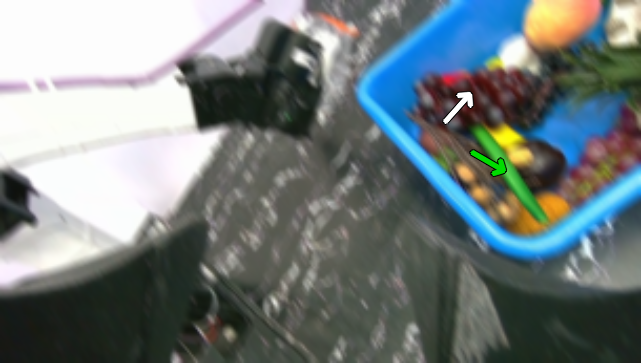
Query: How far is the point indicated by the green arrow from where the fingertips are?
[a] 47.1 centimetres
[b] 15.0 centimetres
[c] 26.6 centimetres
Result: [c] 26.6 centimetres
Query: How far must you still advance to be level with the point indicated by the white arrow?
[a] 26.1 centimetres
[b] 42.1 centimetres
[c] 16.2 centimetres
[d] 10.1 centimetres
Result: [a] 26.1 centimetres
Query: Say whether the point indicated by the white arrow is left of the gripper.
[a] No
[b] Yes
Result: [a] No
